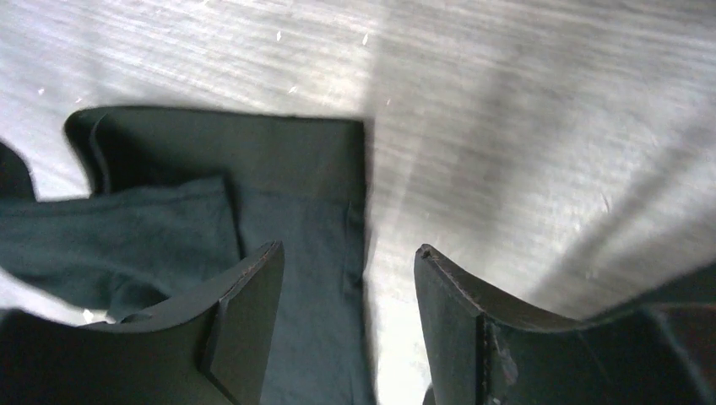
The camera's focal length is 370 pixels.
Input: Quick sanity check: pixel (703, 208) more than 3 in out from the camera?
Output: Yes.
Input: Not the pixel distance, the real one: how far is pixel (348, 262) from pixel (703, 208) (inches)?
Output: Roughly 5.8 in.
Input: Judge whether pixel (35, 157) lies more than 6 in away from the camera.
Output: Yes.
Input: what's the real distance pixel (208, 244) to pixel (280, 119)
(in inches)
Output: Roughly 3.4 in in a straight line.
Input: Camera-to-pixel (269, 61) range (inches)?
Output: 6.9 in, roughly.
